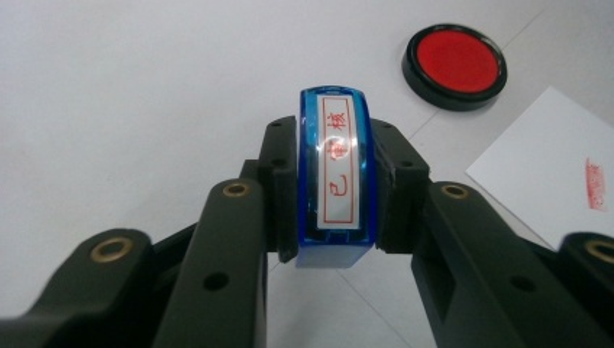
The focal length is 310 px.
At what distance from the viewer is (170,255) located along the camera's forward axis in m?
0.073

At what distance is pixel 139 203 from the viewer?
0.167 metres

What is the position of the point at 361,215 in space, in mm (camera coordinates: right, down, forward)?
(17, 13, 95)

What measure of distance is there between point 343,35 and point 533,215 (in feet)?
0.558

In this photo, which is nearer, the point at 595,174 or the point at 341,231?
the point at 341,231

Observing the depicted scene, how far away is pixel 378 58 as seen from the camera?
222 millimetres

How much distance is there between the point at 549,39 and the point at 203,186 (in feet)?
0.911

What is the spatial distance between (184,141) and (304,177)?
0.380 ft

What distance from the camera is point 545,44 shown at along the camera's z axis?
0.238 m

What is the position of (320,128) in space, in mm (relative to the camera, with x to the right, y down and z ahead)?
(5, -14, 100)

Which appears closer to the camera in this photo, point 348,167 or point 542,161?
point 348,167

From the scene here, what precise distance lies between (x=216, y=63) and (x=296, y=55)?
5.5cm

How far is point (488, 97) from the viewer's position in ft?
0.650

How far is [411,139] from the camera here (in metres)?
0.195

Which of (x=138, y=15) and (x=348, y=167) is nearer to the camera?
(x=348, y=167)

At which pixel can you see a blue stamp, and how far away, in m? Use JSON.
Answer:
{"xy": [333, 174], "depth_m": 0.096}

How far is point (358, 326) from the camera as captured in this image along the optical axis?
0.485ft

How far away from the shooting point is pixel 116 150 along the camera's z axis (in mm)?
180
